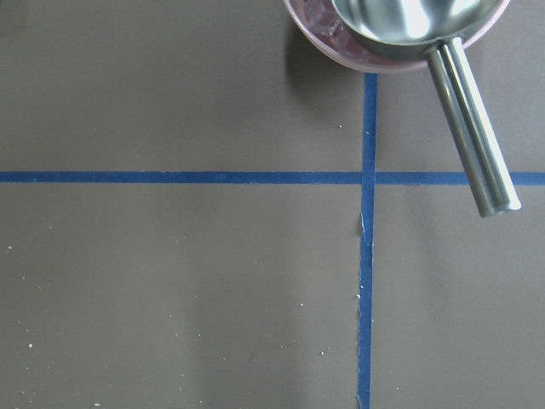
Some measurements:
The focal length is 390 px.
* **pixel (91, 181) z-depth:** 0.341 m
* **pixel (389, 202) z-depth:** 0.312 m
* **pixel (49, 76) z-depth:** 0.342 m
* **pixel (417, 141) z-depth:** 0.308 m
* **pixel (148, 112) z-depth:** 0.333 m
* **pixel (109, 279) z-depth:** 0.342 m
